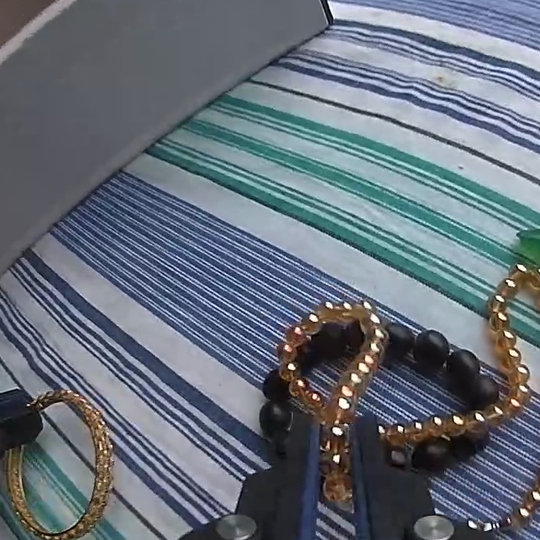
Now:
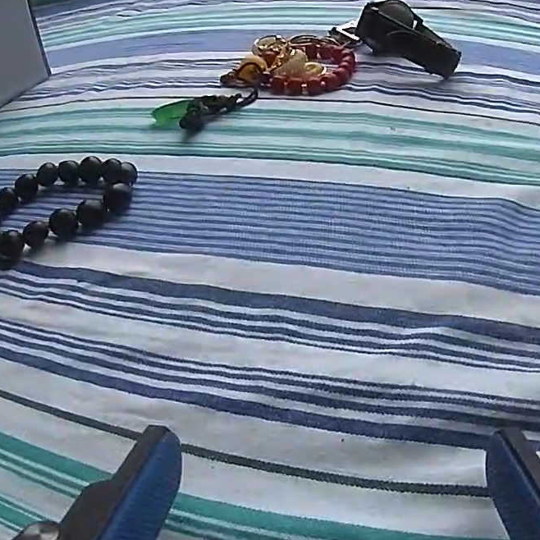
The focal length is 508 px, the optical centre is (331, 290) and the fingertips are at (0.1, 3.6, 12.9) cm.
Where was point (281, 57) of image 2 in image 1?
out of view
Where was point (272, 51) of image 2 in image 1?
out of view
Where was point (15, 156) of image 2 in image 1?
[300, 225]
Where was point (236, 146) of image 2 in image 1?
out of view
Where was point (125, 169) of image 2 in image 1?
[487, 390]
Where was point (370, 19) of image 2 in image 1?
out of view
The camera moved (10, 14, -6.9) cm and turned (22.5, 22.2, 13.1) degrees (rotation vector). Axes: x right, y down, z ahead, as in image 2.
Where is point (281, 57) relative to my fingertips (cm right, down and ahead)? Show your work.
Same point in image 1: out of view, so can't triangulate
Depth by eye ≈ 28.6 cm
Right of the camera ≈ -3.0 cm
Down from the camera ≈ -14.2 cm
Offset = (right, down, depth) - fingertips = (-3.0, -14.2, 28.6) - (0.1, 3.6, 12.9) = (-3.1, -17.8, 15.7) cm
Would the fingertips close on that exact spot? no
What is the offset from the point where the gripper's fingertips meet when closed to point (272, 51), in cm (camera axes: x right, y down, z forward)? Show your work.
Same point in image 1: out of view, so can't triangulate
Depth by eye ≈ 29.0 cm
Right of the camera ≈ -3.7 cm
Down from the camera ≈ -14.9 cm
Offset = (right, down, depth) - fingertips = (-3.7, -14.9, 29.0) - (0.1, 3.6, 12.9) = (-3.8, -18.5, 16.1) cm
Would the fingertips close on that exact spot? no
